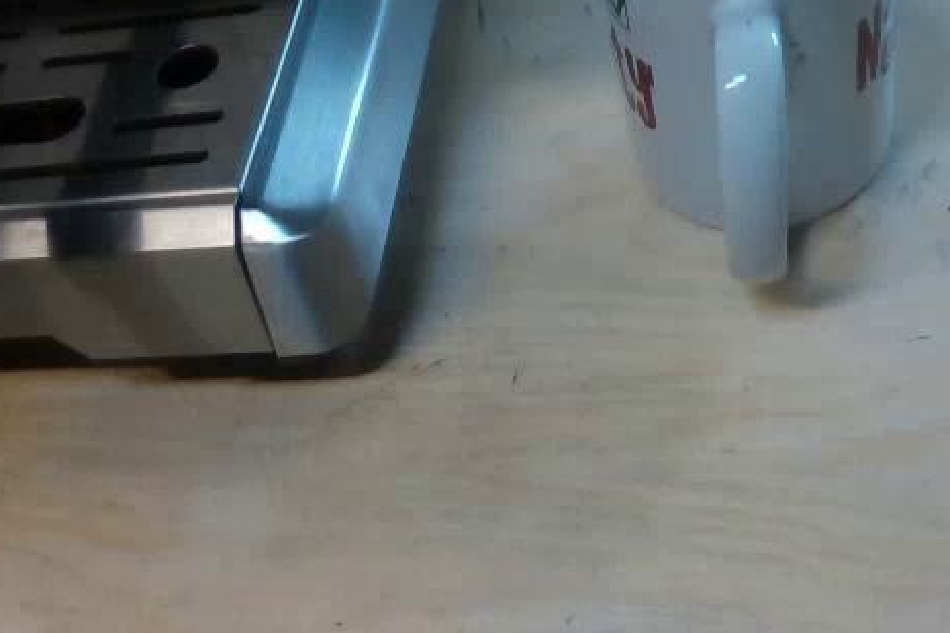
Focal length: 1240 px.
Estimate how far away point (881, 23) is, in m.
0.332
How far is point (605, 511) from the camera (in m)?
0.329
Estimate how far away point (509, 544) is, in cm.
32.8
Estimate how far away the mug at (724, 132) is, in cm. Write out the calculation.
Actual span ≈ 7.7 cm
Edge pixels: (632, 132), (893, 132)
Span in pixels = 893 − 632 = 261 px
Distance = focal length × actual span ÷ span in pixels = 1240 × 7.7 ÷ 261 = 36.6 cm
